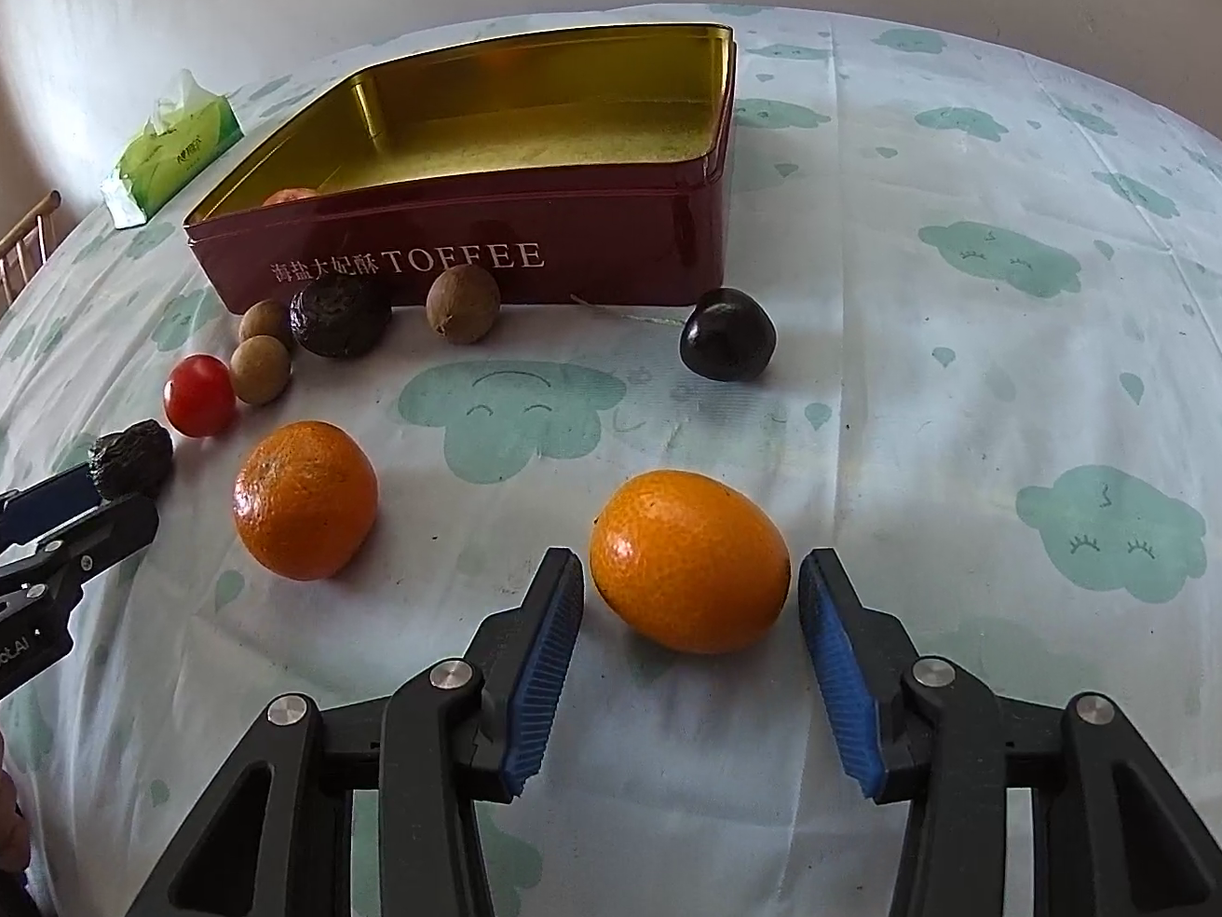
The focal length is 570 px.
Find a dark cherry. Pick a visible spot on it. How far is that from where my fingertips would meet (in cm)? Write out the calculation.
Where the fingertips would meet: at (694, 575), depth ~ 12.9 cm
Dark cherry: at (730, 334), depth ~ 15.2 cm
Forward = object depth - fingertip depth = 15.2 - 12.9 = 2.3 cm
Right of the fingertips ~ 1.0 cm
Down from the fingertips ~ -5.9 cm
Total distance = sqrt(forward**2 + right**2 + down**2) = sqrt(2.3**2 + 1.0**2 + (-5.9)**2) = 6.4 cm
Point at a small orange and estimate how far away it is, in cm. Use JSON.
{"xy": [689, 560], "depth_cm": 10.0}
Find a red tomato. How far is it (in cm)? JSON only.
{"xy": [197, 392], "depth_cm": 14.4}
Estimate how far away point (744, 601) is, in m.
0.101
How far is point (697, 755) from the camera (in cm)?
10.4
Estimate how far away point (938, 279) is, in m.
0.192
